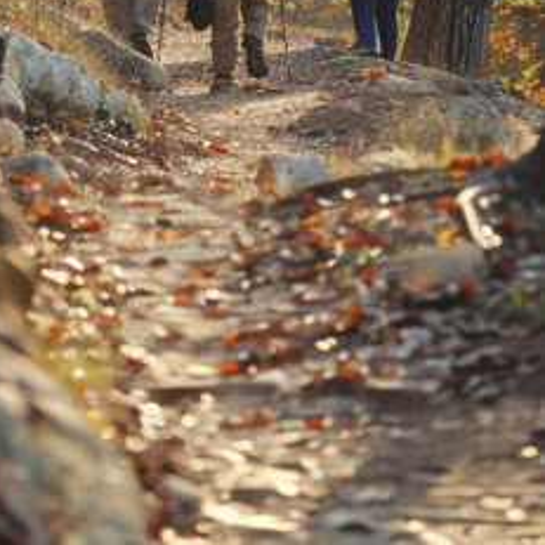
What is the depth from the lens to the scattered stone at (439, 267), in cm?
1097.7
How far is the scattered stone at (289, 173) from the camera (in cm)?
1543.7
